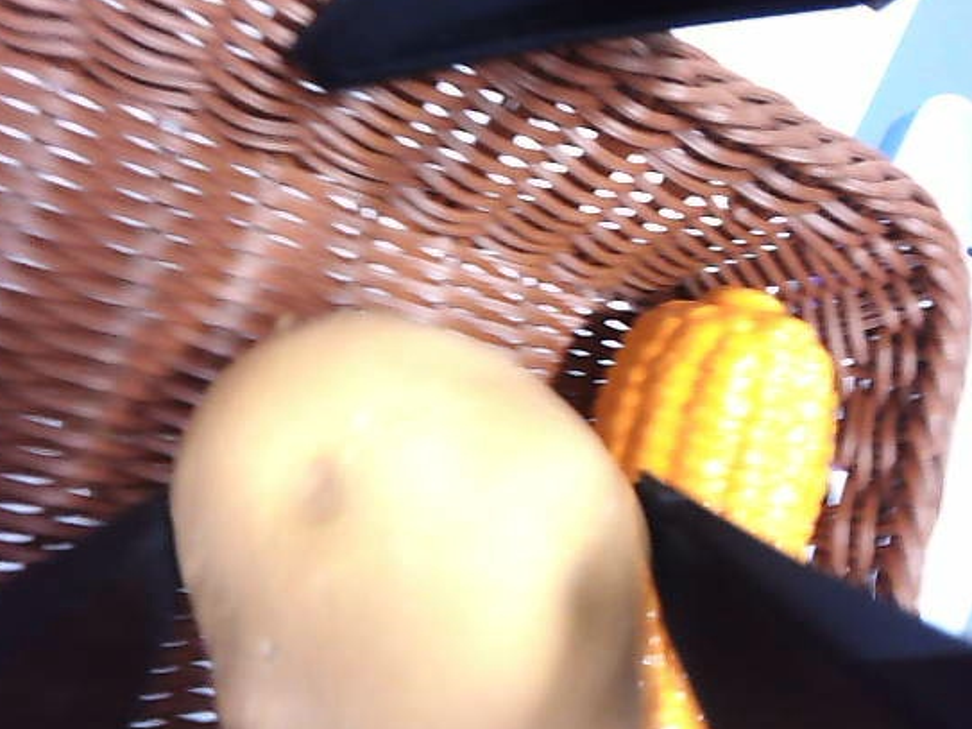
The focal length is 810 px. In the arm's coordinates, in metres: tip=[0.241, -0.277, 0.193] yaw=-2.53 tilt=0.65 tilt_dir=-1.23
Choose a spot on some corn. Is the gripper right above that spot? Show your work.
Corn: pixel (734, 409)
Where the gripper would land: (415, 500)
Gap right in the image ≈ 0.081 m
Gap up in the image ≈ 0.023 m
Image right, in the arm's axes = (cos(yaw), sin(yaw)) = (cos(-2.53), sin(-2.53)) = (-0.819, -0.574)
Image up, in the arm's axes = (-sin(yaw), cos(yaw)) = (0.574, -0.819)
Move = gap right × image right + gap up × image up = 0.081 × (-0.819, -0.574) + 0.023 × (0.574, -0.819) = (-0.053, -0.065) m
Goal = tip + move = (0.241, -0.277) + (-0.053, -0.065) = (0.188, -0.342) m
Distance to move = √((-0.053)² + (-0.065)²) = 0.084 m
Lined up (within 0.02 m)? 0.084 ≥ 0.02, so no
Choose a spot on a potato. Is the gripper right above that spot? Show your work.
Potato: pixel (412, 552)
Where the gripper would land: (415, 500)
Gap right in the image ≈ -0.009 m
Gap up in the image ≈ -0.009 m
Image right, in the arm's axes = (cos(yaw), sin(yaw)) = (cos(-2.53), sin(-2.53)) = (-0.819, -0.574)
Image up, in the arm's axes = (-sin(yaw), cos(yaw)) = (0.574, -0.819)
Move = gap right × image right + gap up × image up = -0.009 × (-0.819, -0.574) + (-0.009) × (0.574, -0.819) = (0.002, 0.013) m
Goal = tip + move = (0.241, -0.277) + (0.002, 0.013) = (0.243, -0.264) m
Distance to move = √(0.002² + 0.013²) = 0.013 m
Lined up (within 0.02 m)? 0.013 < 0.02, so yes
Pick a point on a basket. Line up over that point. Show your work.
Basket: pixel (47, 264)
Where the gripper would land: (415, 500)
Gap right in the image ≈ -0.069 m
Gap up in the image ≈ 0.048 m
Image right, in the arm's axes = (cos(yaw), sin(yaw)) = (cos(-2.53), sin(-2.53)) = (-0.819, -0.574)
Image up, in the arm's axes = (-sin(yaw), cos(yaw)) = (0.574, -0.819)
Move = gap right × image right + gap up × image up = -0.069 × (-0.819, -0.574) + 0.048 × (0.574, -0.819) = (0.084, 0.000) m
Goal = tip + move = (0.241, -0.277) + (0.084, 0.000) = (0.325, -0.277) m
Distance to move = √(0.084² + 0.000²) = 0.084 m
Lined up already (within 0.02 m)? 0.084 ≥ 0.02, so no
